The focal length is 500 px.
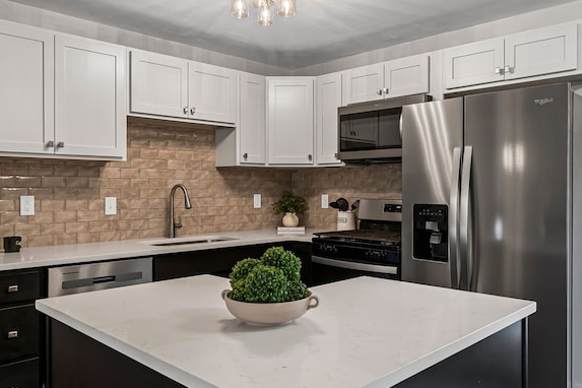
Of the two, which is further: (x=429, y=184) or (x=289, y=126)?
(x=289, y=126)

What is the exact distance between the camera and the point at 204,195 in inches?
160

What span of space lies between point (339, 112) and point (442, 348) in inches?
111

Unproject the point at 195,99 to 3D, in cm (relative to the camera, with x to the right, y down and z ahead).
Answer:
(-68, -68, 358)

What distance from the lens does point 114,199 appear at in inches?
138

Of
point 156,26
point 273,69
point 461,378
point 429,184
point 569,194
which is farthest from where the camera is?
point 273,69

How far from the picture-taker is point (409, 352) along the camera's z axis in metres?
1.10

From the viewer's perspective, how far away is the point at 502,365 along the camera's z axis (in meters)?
1.49

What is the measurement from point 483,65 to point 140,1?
213 centimetres

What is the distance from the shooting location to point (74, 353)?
146cm

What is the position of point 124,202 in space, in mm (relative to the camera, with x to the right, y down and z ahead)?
(-1192, 62, 3564)

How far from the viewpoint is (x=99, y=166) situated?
340 cm

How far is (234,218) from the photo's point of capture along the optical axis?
169 inches

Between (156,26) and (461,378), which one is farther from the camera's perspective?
(156,26)

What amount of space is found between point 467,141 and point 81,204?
96.8 inches

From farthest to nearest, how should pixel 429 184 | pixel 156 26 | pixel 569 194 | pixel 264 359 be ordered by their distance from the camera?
pixel 156 26
pixel 429 184
pixel 569 194
pixel 264 359

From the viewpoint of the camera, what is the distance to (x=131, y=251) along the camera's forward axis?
116 inches

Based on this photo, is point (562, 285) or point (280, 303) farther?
point (562, 285)

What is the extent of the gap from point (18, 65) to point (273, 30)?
169 cm

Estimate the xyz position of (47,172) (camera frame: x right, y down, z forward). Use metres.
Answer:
(-1.55, -0.14, 3.16)

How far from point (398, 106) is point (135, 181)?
6.36ft

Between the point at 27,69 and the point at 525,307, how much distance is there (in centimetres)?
273

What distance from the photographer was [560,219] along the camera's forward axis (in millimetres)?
2331
